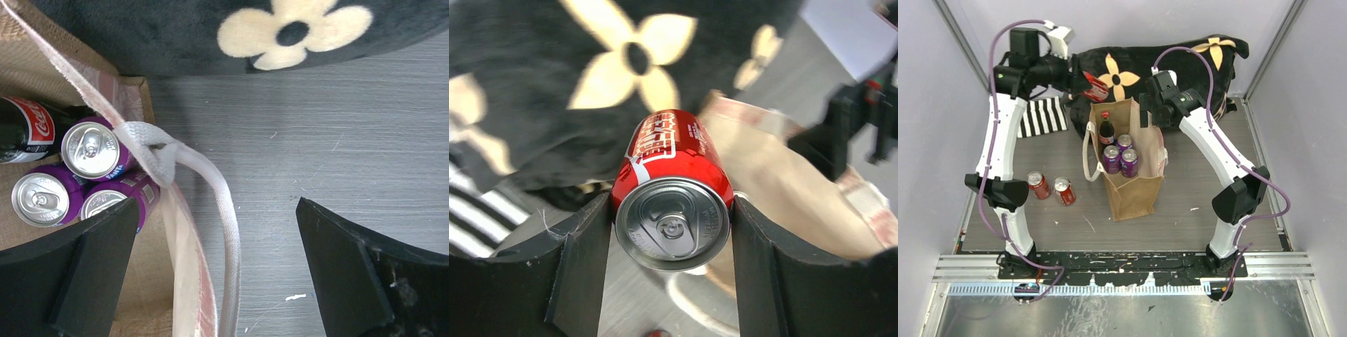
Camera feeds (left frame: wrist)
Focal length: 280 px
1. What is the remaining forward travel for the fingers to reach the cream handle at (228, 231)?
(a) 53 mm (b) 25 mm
a
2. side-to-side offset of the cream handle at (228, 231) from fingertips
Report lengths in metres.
Right 0.010 m.
